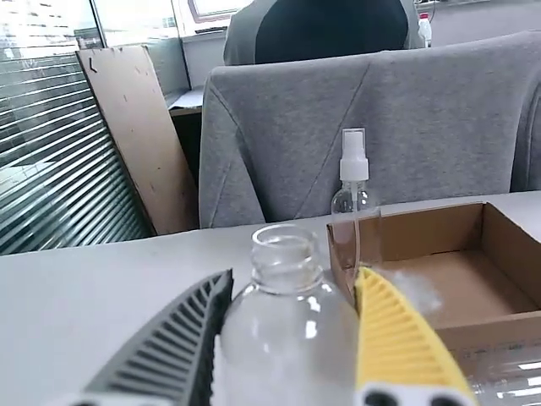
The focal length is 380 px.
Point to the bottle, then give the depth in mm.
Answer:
(283, 331), 106 mm

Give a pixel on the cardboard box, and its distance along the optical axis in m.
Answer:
[431, 233], 0.376 m

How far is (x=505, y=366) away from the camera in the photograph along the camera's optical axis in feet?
0.840

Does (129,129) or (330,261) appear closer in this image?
(330,261)

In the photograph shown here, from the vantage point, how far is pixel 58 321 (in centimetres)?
37.3

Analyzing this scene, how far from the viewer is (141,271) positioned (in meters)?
0.437

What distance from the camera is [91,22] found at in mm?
1071

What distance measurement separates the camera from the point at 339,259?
33.8cm

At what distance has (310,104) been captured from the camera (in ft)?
1.392

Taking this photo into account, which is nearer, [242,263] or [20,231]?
[242,263]

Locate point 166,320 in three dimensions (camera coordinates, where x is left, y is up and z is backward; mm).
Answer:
(26, -29, -94)

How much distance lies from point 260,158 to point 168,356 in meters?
0.401

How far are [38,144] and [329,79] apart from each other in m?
0.662

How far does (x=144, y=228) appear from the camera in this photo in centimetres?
116.5

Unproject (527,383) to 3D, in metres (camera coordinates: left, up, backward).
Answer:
(-0.166, -0.117, -0.247)

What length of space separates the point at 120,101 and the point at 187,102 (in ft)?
1.497

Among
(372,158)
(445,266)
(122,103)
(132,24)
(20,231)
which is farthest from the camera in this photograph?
(132,24)

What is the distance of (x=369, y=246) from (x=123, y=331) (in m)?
0.232

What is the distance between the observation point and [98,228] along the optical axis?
938 millimetres
